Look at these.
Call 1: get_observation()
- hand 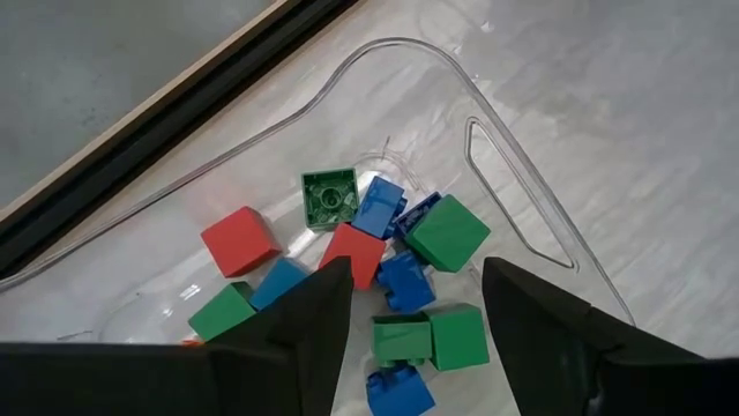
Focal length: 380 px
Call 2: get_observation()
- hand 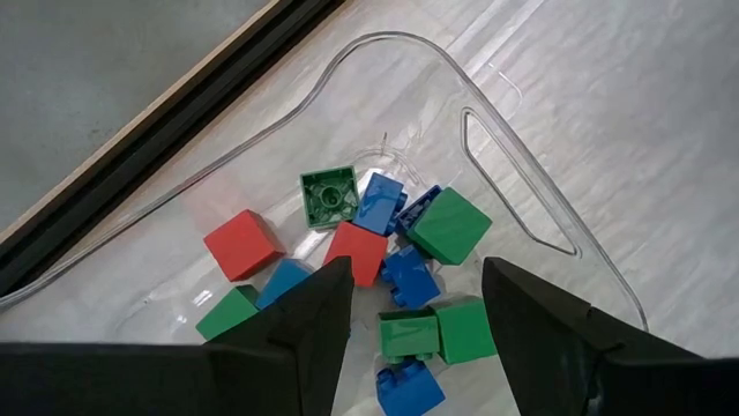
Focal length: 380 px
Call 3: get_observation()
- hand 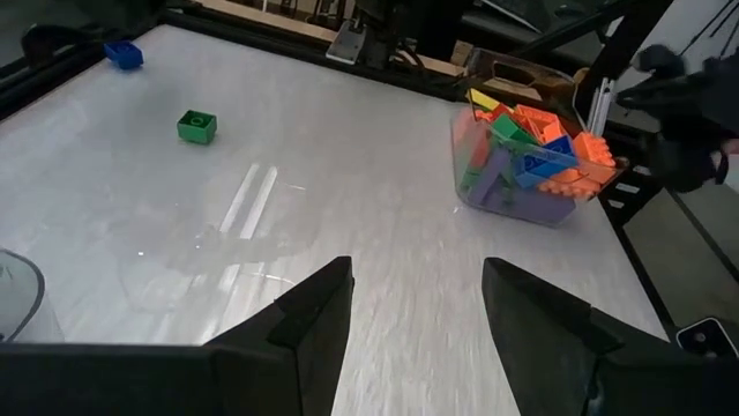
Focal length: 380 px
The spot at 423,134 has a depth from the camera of 55.6 centimeters.
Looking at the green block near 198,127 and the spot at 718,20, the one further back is the spot at 718,20.
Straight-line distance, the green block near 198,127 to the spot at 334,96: 22.5 centimeters.
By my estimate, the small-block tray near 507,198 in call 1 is 25.6 centimeters from the camera.
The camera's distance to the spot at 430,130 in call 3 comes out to 56.9 centimeters.
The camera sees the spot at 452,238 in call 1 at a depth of 18.9 centimeters.
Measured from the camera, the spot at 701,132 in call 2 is 26.3 centimeters away.
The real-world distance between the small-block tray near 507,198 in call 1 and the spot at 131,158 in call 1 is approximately 24.8 centimeters.
